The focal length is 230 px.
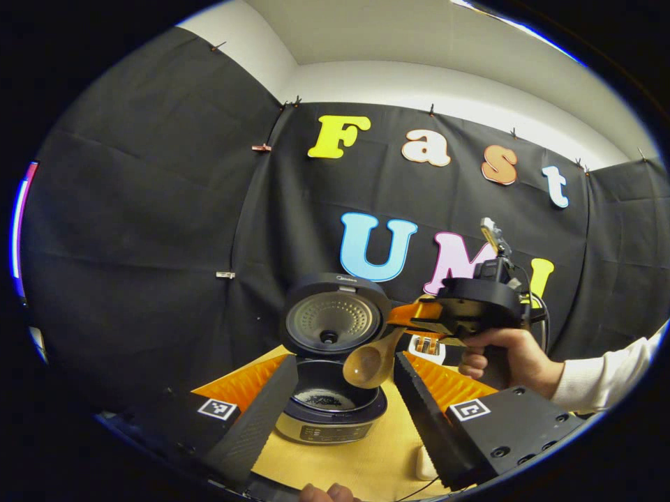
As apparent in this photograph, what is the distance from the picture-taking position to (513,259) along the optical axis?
30.95 inches

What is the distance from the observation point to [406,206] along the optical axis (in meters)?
0.954

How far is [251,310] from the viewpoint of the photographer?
1.065m

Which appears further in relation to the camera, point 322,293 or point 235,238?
point 235,238

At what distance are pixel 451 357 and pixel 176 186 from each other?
1429 millimetres

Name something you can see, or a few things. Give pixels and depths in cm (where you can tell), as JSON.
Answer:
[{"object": "wooden spoon", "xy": [371, 363]}, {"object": "rice cooker", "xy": [329, 418], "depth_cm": 27.4}]

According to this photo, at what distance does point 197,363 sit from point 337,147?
142.2 centimetres

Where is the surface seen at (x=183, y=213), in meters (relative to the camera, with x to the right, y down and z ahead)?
(-0.608, -0.173, 0.742)

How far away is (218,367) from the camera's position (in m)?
0.922

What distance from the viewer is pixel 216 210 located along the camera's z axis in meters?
0.904

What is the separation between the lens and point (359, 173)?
1.023 meters

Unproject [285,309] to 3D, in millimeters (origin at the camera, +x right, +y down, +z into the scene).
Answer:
(-99, 130, 423)

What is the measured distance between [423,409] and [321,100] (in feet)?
5.192

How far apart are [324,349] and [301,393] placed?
5.75 inches

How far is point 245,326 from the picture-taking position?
40.99 inches

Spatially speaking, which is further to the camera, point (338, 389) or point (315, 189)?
point (315, 189)

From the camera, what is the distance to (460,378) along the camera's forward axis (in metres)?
0.090

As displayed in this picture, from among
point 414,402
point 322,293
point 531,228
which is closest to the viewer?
point 414,402
